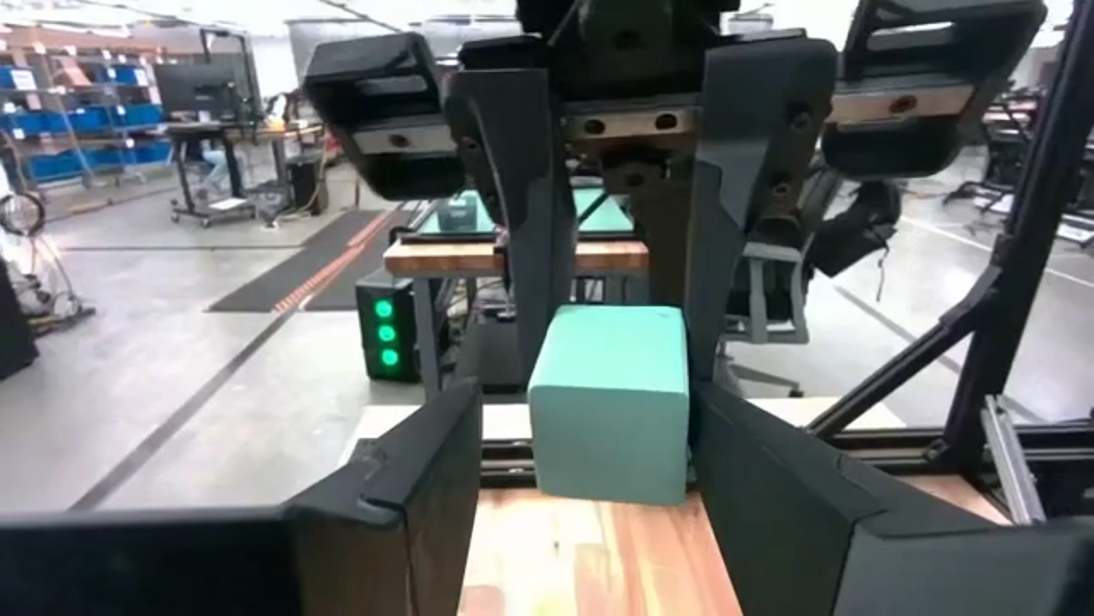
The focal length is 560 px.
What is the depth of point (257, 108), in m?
6.039
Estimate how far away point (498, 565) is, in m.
0.551
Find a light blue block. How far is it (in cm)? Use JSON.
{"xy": [609, 375], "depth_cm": 10.8}
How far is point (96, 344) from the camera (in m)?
3.160
